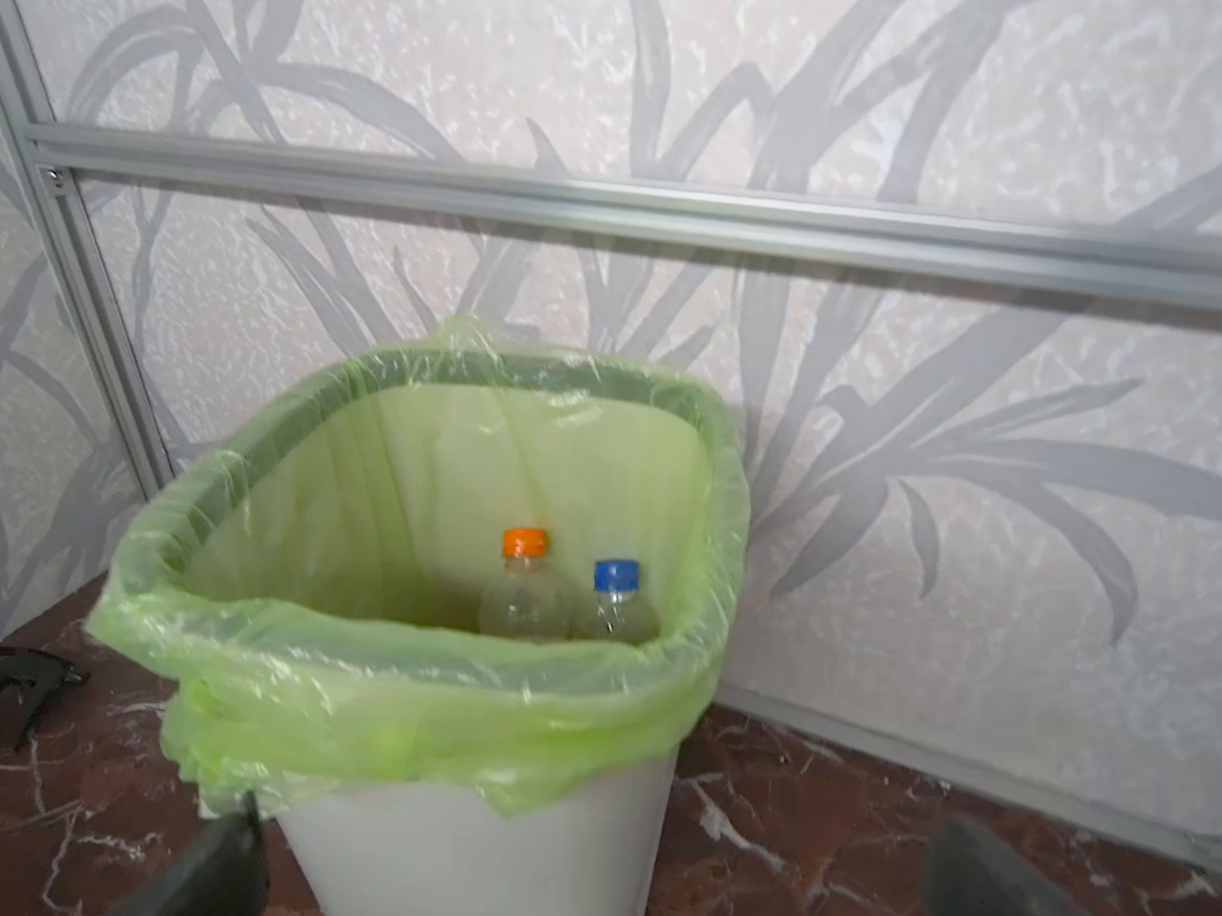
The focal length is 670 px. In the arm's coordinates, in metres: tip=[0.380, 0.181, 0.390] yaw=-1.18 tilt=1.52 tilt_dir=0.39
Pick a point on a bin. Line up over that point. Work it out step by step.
Bin: pixel (482, 894)
Where the gripper would land: below the picture
Gap right in the picture: about -0.045 m
Gap up in the picture: about 0.124 m
Picture right, in the arm's axes = (cos(yaw), sin(yaw)) = (cos(-1.18), sin(-1.18)) = (0.381, -0.925)
Picture up, in the arm's axes = (-sin(yaw), cos(yaw)) = (0.925, 0.381)
Move = gap right * picture right + gap up * picture up = -0.045 * (0.381, -0.925) + 0.124 * (0.925, 0.381) = (0.098, 0.089) m
Target = tip + move = (0.380, 0.181) + (0.098, 0.089) = (0.478, 0.270) m
Distance to move = sqrt(0.098^2 + 0.089^2) = 0.132 m
Lined up before moving (within 0.02 m)? 0.132 >= 0.02, so no
